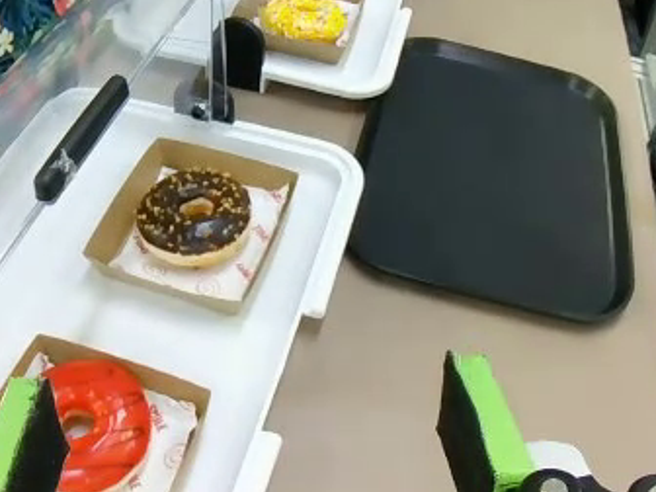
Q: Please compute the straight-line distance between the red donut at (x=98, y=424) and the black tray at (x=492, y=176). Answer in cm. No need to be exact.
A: 42cm.
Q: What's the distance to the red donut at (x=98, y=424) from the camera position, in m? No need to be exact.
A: 0.42m.
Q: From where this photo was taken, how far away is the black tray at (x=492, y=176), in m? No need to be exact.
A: 0.66m.
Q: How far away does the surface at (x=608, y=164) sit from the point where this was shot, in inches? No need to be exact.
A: 27in.
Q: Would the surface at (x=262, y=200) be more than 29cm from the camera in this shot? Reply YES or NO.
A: YES.
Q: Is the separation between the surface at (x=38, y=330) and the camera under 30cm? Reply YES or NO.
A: NO.
